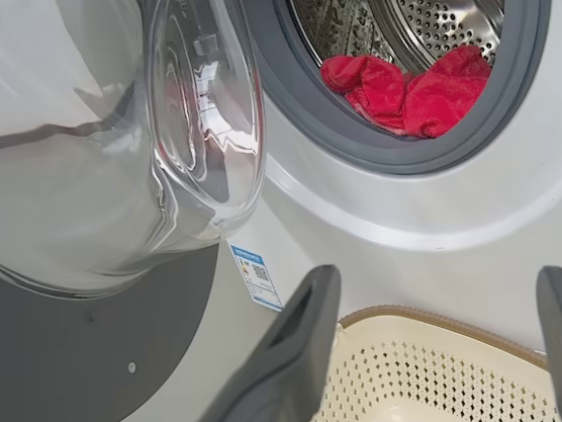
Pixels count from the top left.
What's the distance between the spot at pixel (296,67) and the spot at pixel (32,106), in metres? Reply in plain English.
The straight-line distance between the spot at pixel (296,67) and the spot at pixel (32,106) is 0.348 meters.
Report the depth value at the basket at (351,414). Answer in metres. Reply in plain English.
Judging by eye, the basket at (351,414) is 0.575 meters from the camera.
Does the spot at pixel (259,247) fall at a range of less than 0.4 meters from the camera? Answer yes or no.
No
Along the viewing direction, how far away is the spot at pixel (375,113), in metres? Reply in plain English.
The spot at pixel (375,113) sits 0.528 meters from the camera.
How far does the camera sit from the spot at pixel (505,284), in metres? Reply in plain English.
In this image, the depth of the spot at pixel (505,284) is roughly 0.430 meters.
What's the straight distance from the spot at pixel (285,7) over to the basket at (351,414), in metres? Reply in plain English.
The basket at (351,414) lies at a distance from the spot at pixel (285,7) of about 0.462 meters.
Which has more distance from the camera: the spot at pixel (296,67) or the spot at pixel (32,106)? Reply in plain English.
Of the pair the spot at pixel (32,106) and the spot at pixel (296,67), the one farther out is the spot at pixel (296,67).
